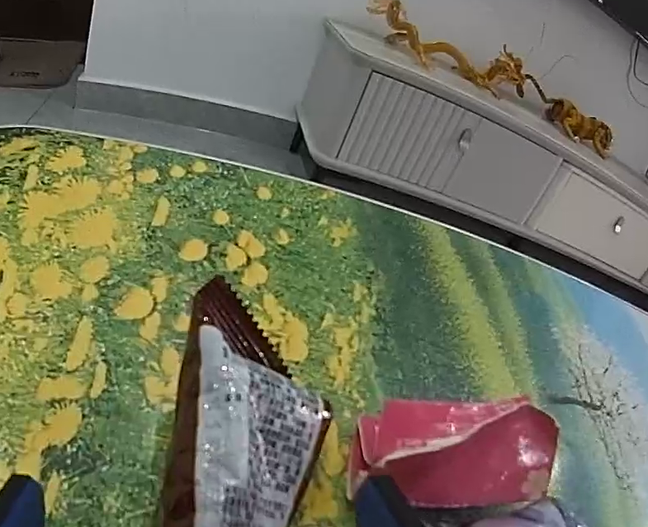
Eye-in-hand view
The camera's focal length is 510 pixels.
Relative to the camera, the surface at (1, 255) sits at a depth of 173 millimeters.
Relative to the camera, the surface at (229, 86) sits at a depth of 1307 millimeters.
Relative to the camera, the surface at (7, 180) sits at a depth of 210 millimeters.
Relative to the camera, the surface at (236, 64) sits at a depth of 1270 millimeters.
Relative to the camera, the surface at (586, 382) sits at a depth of 265 millimeters.
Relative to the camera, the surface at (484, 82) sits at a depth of 1232 millimeters.
